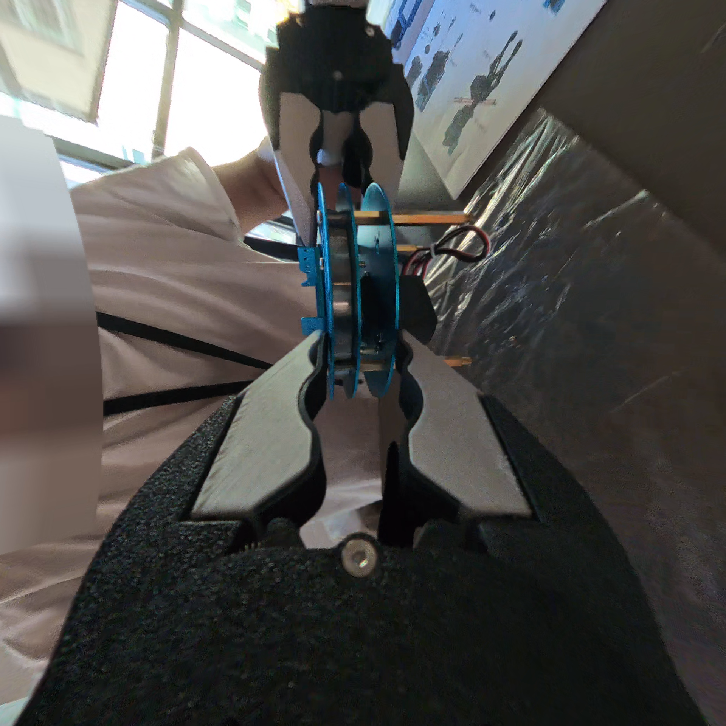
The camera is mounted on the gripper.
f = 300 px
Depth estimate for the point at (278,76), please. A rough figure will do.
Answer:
7 inches.
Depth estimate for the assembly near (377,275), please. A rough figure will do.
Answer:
6 inches.
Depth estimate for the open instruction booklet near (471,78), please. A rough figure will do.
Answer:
10 inches.
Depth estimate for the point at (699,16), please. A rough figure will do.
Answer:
5 inches.
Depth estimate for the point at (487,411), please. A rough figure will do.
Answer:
3 inches.
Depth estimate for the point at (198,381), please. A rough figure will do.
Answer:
12 inches.
